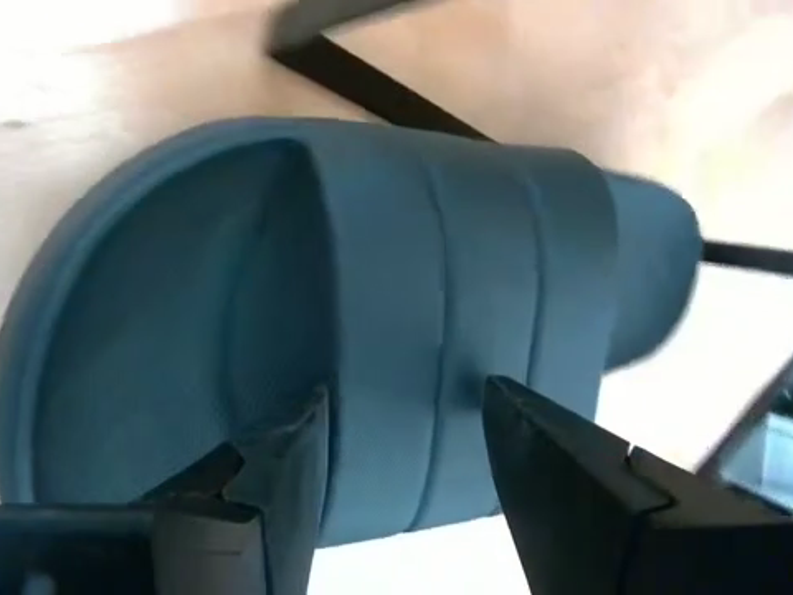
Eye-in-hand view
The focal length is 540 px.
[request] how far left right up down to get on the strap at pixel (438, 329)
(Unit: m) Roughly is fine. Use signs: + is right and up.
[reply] [0.01, 0.01]
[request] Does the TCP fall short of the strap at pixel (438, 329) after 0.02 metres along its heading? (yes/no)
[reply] No.
